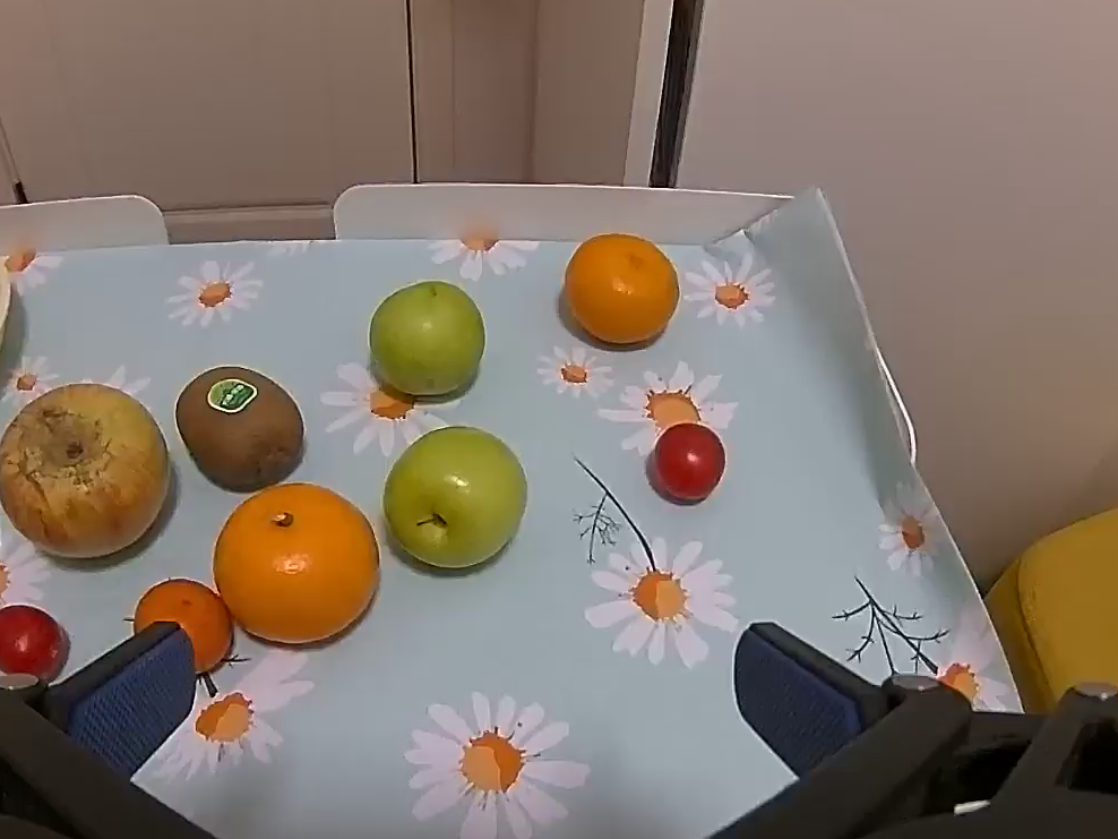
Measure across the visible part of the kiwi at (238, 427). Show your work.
Physical span ~ 5.1 cm
Edge pixels: (188, 453), (293, 401)
Span in the image = sqrt((293 - 188)**2 + (453 - 401)**2) = 117 px
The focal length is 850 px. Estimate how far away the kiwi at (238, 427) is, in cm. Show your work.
Depth = focal length * physical span / span in the image = 850 * 5.1 / 117 = 37.1 cm
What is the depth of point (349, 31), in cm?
121.7
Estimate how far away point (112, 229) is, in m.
0.473
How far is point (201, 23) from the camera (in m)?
1.198
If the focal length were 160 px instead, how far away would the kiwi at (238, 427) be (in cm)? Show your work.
Depth = focal length * physical span / span in the image = 160 * 5.1 / 117 = 7.0 cm
